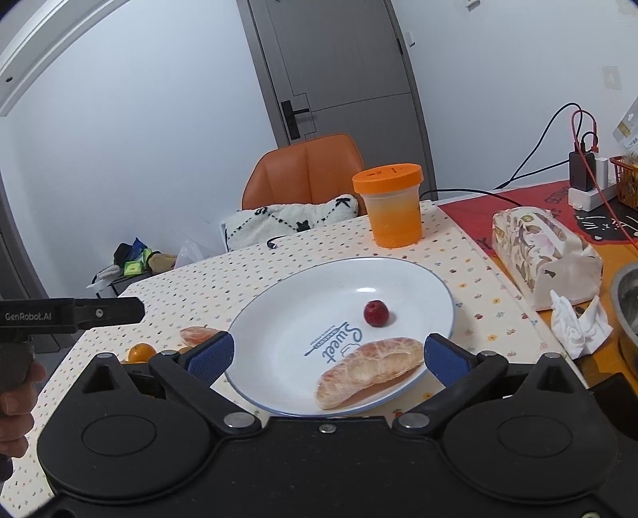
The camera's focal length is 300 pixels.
**Range to the white plate?
A: 282 millimeters
B: 618 millimeters
C: 1356 millimeters**
A

**Please work out how wide the red berry is.
A: 8 millimeters
B: 13 millimeters
C: 23 millimeters**
C

**Need depth of the small round orange fruit at (140, 353) from the camera.
A: 60 millimeters
B: 101 millimeters
C: 288 millimeters
D: 170 millimeters**
C

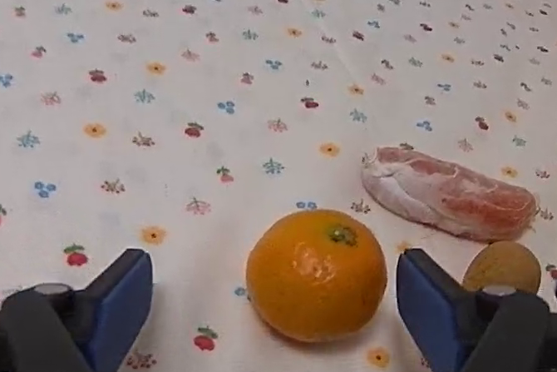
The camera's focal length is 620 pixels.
**Range to the peeled segment?
A: 216 millimeters
B: 110 millimeters**
A

**Please work out how wide the peeled segment is.
A: 12 millimeters
B: 24 millimeters**
B

